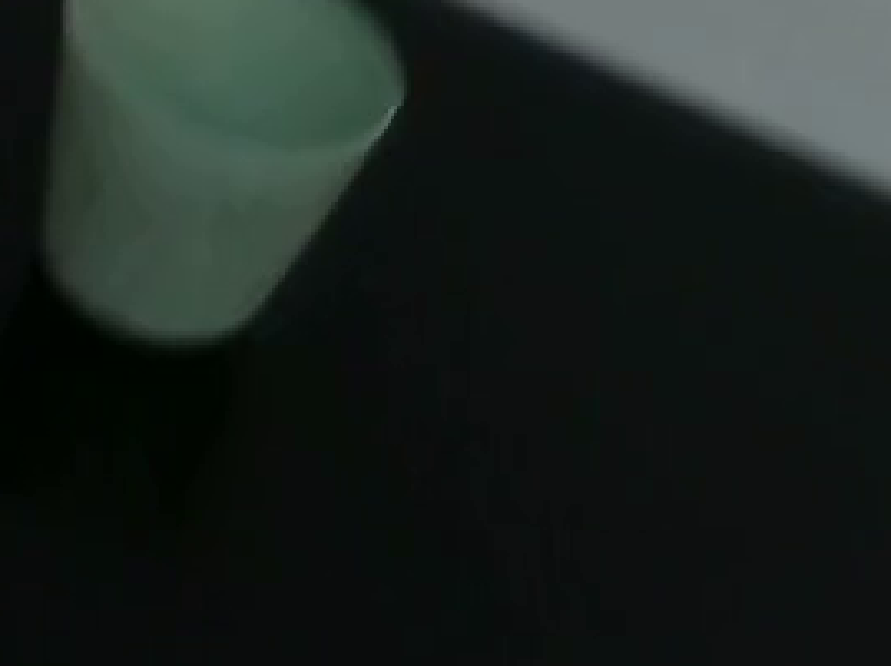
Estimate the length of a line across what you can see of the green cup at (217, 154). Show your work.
Physical size ≈ 8.2 cm
Endpoints: (67, 50), (320, 226)
Size in pixels = √((320 - 67)² + (226 - 50)²) = 308 px
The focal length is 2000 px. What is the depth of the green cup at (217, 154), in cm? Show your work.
Distance = focal length · physical size / size in pixels = 2000 · 8.2 / 308 = 53.2 cm
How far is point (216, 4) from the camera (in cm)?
57.0
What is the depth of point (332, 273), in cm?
62.1
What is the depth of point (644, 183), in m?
0.724
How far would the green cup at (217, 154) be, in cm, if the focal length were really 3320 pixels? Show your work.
Distance = focal length · physical size / size in pixels = 3320 · 8.2 / 308 = 88.4 cm
